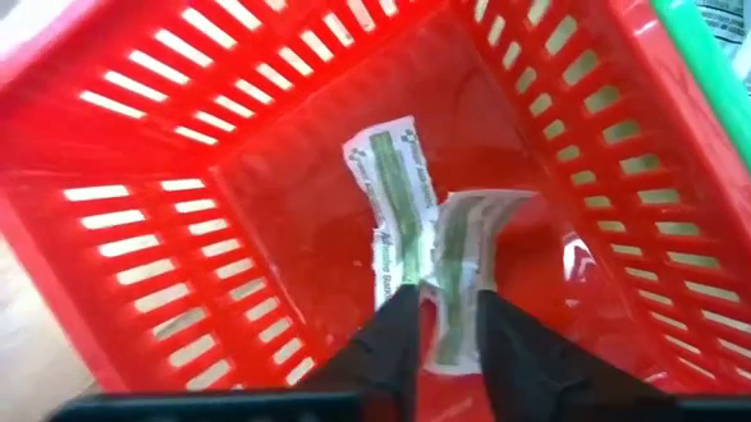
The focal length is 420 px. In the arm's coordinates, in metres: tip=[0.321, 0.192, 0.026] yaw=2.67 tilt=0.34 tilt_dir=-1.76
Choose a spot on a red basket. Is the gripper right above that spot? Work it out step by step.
Red basket: at (177, 179)
Going straight down, the gripper lands at: (451, 304)
Gap right in the image ~ -0.077 m
Gap up in the image ~ 0.035 m
Image right, in the arm's axes = (cos(yaw), sin(yaw)) = (cos(2.67), sin(2.67)) = (-0.891, 0.454)
Image up, in the arm's axes = (-sin(yaw), cos(yaw)) = (-0.454, -0.891)
Move = gap right * image right + gap up * image up = -0.077 * (-0.891, 0.454) + 0.035 * (-0.454, -0.891) = (0.053, -0.066) m
Target = tip + move = (0.321, 0.192) + (0.053, -0.066) = (0.374, 0.126) m
Distance to move = sqrt(0.053**2 + (-0.066)**2) = 0.085 m
Lined up (within 0.02 m)? 0.085 >= 0.02, so no
